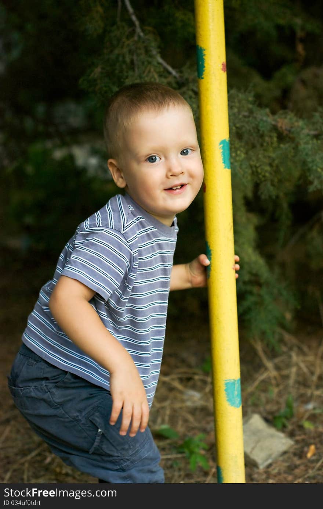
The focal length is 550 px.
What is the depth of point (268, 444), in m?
2.605
